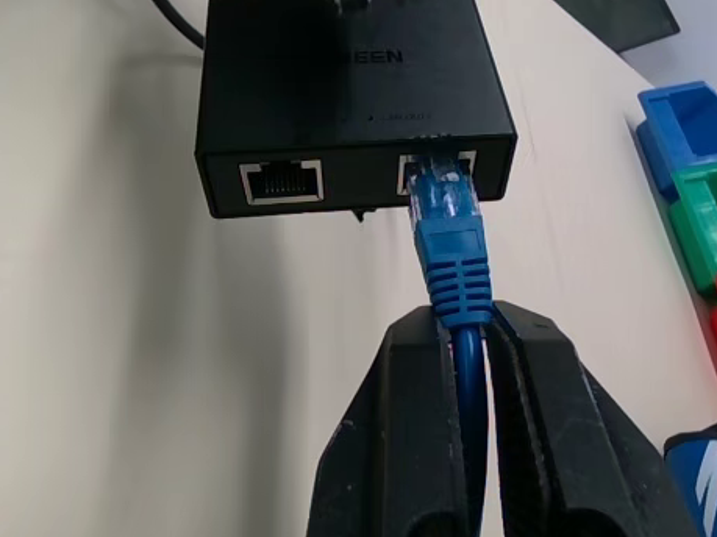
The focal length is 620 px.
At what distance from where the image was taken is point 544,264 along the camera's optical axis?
361 mm

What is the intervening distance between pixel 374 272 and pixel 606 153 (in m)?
0.356

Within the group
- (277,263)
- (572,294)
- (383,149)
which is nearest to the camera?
(383,149)

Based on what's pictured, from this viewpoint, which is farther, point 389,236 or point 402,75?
point 389,236

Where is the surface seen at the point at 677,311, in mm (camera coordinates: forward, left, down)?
(448, -240, 32)

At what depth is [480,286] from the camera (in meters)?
0.096

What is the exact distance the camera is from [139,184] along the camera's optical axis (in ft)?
0.719

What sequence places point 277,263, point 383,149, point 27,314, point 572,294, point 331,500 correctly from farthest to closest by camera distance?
1. point 572,294
2. point 277,263
3. point 27,314
4. point 383,149
5. point 331,500

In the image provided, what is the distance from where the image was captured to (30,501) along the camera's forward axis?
0.152 metres

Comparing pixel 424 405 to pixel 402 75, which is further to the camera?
pixel 402 75

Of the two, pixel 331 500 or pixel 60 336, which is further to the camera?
pixel 60 336

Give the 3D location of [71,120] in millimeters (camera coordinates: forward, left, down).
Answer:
(217, 98, -51)

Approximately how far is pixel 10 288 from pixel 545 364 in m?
0.156

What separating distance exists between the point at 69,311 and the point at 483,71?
0.132 meters

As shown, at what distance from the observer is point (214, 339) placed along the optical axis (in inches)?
7.99

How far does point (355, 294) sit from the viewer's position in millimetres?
253

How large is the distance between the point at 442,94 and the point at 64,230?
0.130 metres

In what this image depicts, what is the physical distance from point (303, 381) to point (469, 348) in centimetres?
13.4

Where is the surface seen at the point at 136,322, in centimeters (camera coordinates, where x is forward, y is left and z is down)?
(19.0, 6.6, 1.6)

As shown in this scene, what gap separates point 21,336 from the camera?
0.556 ft

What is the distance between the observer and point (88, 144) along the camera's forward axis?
0.709ft

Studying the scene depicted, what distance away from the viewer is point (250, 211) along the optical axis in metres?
0.124

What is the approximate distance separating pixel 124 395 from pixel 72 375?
1.4 cm
